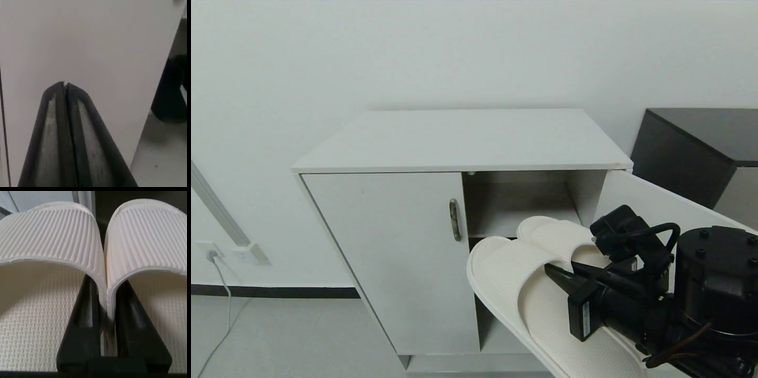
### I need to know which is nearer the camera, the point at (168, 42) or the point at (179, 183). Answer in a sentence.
That's the point at (168, 42).

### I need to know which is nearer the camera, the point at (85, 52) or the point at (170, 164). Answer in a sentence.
That's the point at (85, 52).

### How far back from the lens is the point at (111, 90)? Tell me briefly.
Approximately 56.1 cm.

